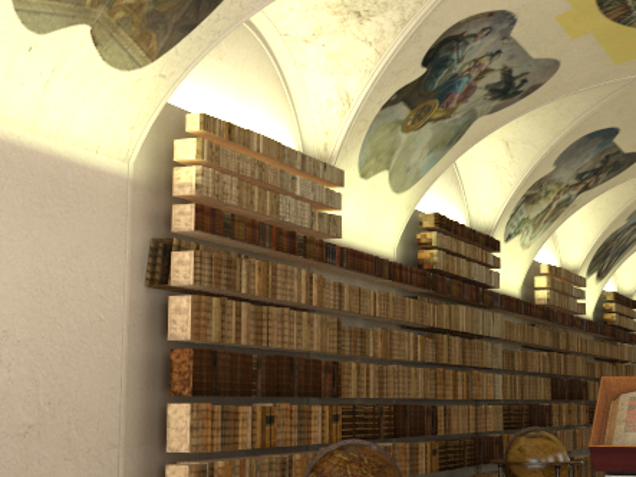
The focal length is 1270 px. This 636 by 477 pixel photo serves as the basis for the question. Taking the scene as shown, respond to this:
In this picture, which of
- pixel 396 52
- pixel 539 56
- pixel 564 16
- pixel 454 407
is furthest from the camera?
pixel 454 407

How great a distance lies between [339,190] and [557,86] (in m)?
4.85

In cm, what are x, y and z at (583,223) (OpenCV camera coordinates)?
(653, -37, 3097)

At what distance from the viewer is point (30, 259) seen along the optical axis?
11554mm

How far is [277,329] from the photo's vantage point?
14932 millimetres

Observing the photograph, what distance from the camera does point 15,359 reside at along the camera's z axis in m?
11.3

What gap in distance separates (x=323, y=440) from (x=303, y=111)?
441cm

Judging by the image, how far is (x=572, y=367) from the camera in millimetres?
29406

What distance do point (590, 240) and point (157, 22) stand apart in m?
20.6

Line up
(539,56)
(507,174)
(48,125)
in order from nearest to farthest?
(48,125) < (539,56) < (507,174)

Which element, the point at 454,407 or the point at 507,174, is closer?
the point at 454,407

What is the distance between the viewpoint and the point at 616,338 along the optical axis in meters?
34.8

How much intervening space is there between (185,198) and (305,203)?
2445mm

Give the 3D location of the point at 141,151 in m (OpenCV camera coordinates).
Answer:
(-1.86, -0.92, 13.53)

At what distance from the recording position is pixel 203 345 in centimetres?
1459

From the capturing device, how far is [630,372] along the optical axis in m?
36.6

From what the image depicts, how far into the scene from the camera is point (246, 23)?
1591 cm

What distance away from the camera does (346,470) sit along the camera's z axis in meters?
11.0

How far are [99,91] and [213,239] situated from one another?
2.41m

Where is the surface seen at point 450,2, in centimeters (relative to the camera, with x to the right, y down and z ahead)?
(166, -298, 1589)

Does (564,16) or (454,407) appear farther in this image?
(454,407)

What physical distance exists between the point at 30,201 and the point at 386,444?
8.40 meters

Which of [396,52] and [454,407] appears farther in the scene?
[454,407]
